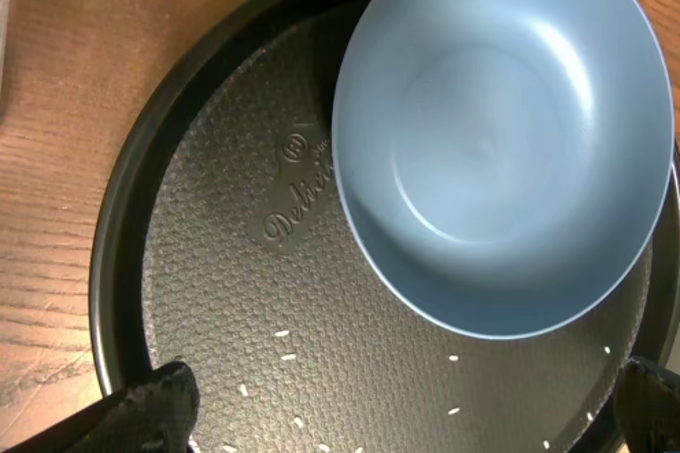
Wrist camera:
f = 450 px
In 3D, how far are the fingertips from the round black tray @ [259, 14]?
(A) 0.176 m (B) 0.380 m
A
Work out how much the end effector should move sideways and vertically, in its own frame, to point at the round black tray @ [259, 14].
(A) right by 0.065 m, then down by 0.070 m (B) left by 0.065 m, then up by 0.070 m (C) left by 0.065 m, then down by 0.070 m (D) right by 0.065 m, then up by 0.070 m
B
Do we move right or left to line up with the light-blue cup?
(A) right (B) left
A
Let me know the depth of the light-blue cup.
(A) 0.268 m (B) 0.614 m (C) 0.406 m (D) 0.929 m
A
